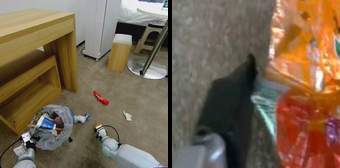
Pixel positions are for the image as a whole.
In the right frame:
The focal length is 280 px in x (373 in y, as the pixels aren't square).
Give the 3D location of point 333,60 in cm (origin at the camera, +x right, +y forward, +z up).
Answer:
(3.5, 12.3, 0.8)

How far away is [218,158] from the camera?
0.272ft

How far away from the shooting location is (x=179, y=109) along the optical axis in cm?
13.9

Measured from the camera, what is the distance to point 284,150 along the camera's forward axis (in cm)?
11.5

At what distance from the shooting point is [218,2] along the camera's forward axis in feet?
0.497

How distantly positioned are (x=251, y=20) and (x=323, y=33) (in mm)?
45

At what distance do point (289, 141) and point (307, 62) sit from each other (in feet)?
0.090

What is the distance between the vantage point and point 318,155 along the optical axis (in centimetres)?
11.4

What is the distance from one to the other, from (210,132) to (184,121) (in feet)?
0.179

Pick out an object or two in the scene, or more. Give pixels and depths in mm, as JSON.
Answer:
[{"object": "crushed orange wrapper", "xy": [334, 63], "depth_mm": 122}]

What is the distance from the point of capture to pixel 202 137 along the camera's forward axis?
86 millimetres

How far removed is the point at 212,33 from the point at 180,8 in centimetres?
1.9

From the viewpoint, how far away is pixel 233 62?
147 millimetres

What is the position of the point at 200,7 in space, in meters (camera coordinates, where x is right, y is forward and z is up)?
(-0.029, 0.150, 0.030)

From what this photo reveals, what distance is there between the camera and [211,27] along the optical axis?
14.8 centimetres
